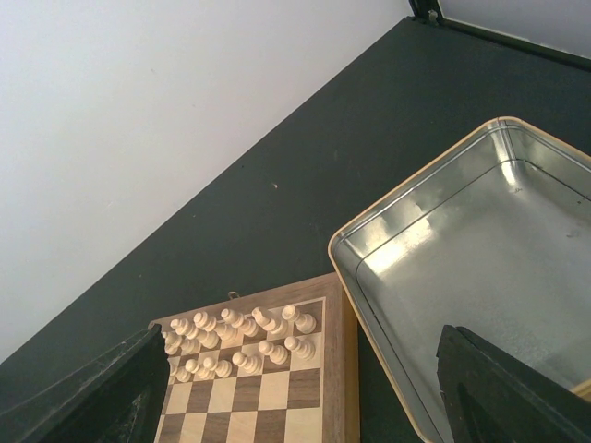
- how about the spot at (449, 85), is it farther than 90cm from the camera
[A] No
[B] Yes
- A
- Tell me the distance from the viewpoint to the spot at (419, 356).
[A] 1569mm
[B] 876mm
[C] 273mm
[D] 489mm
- C
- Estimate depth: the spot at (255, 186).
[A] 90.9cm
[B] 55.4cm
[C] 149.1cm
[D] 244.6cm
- B
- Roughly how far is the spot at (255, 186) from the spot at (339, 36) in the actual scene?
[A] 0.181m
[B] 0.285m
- B
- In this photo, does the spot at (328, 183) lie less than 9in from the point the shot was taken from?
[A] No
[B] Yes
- A
